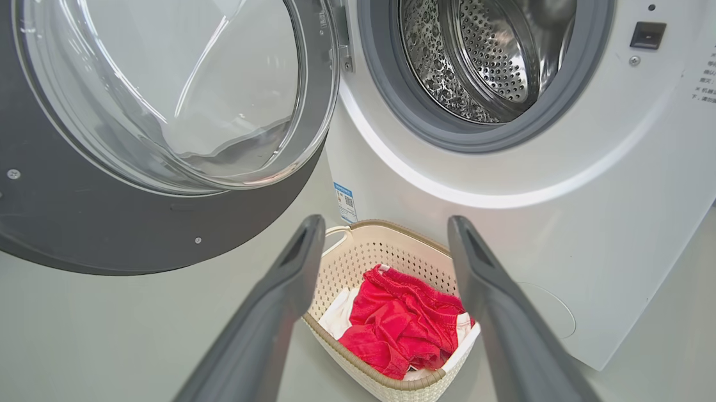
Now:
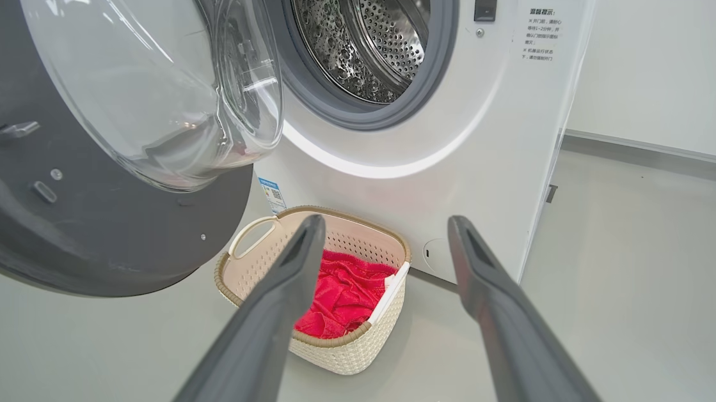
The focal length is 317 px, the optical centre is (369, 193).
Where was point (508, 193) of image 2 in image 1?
[632, 250]
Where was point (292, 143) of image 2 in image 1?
[372, 151]
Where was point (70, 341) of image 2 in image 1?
[141, 315]
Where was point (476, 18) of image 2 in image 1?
[633, 44]
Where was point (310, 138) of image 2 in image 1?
[395, 151]
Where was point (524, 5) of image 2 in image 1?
[708, 36]
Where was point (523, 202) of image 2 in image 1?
[651, 264]
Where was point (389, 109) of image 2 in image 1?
[496, 133]
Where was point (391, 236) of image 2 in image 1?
hidden
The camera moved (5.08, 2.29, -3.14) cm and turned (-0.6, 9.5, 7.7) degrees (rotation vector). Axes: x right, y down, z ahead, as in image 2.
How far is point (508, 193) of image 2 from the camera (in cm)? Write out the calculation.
Same point in image 1: (632, 250)
Lens distortion: too large to triangulate
Depth by eye ≈ 40.0 cm
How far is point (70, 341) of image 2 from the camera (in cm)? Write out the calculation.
Same point in image 1: (141, 315)
Lens distortion: too large to triangulate
Depth by eye ≈ 59.9 cm
